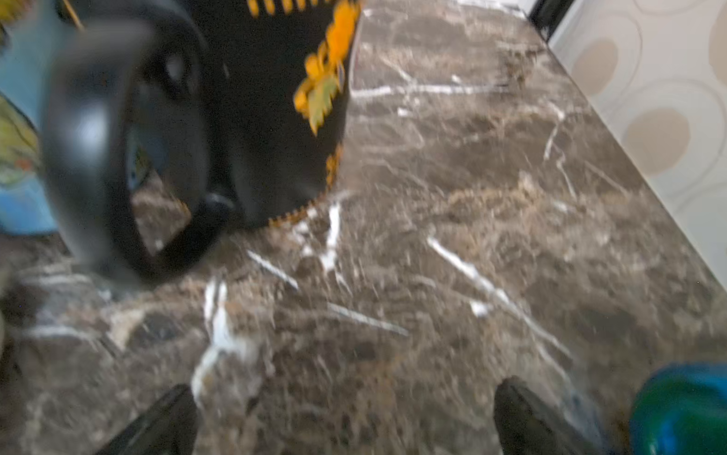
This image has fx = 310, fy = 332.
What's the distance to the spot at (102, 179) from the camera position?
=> Roughly 5.9 centimetres.
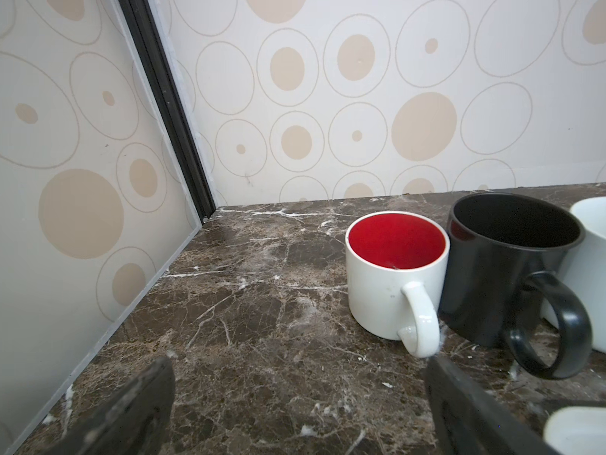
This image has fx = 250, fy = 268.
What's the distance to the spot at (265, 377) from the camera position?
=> Roughly 21.9 centimetres.
